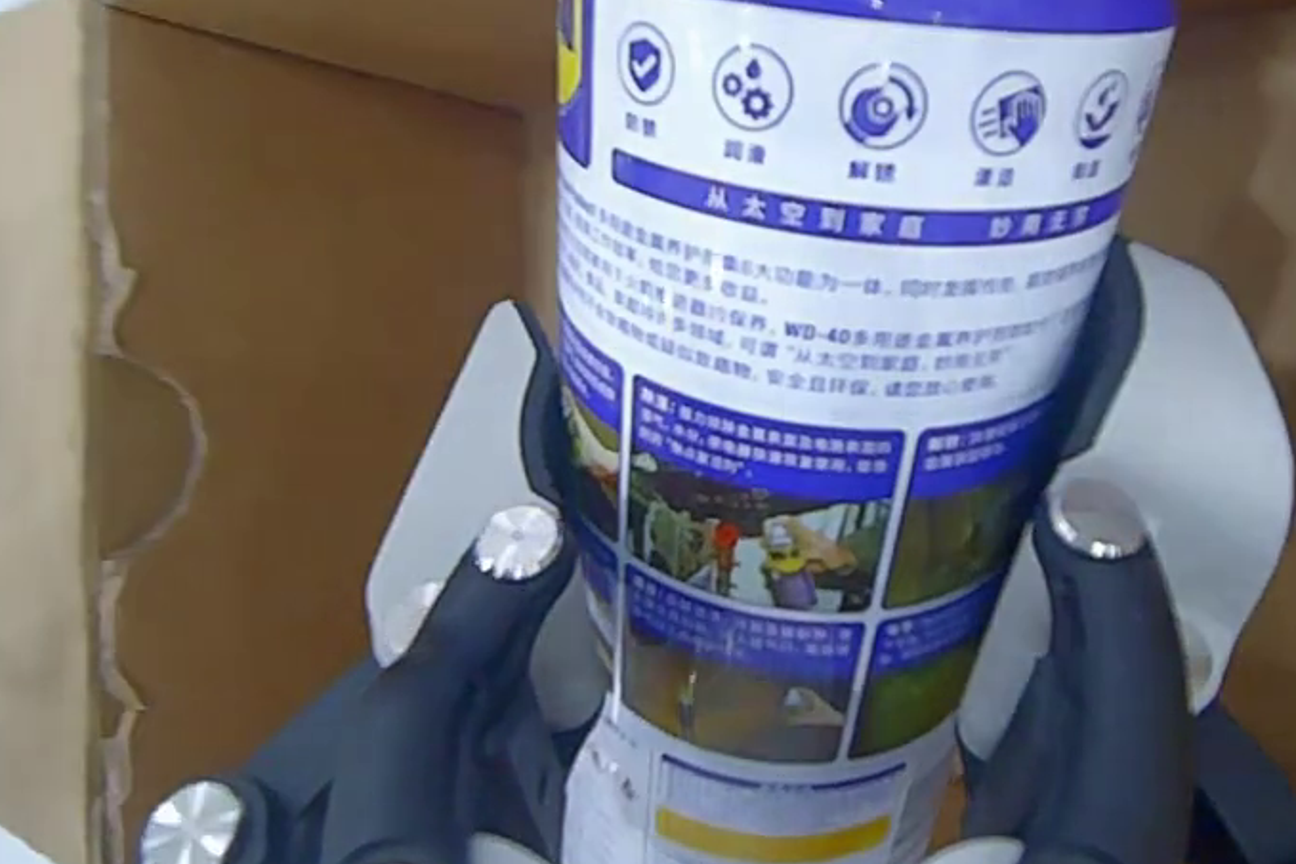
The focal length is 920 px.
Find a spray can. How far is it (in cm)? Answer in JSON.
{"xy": [863, 14], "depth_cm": 6.9}
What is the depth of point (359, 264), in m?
0.273
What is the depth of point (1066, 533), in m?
0.077
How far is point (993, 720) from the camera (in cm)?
8.9
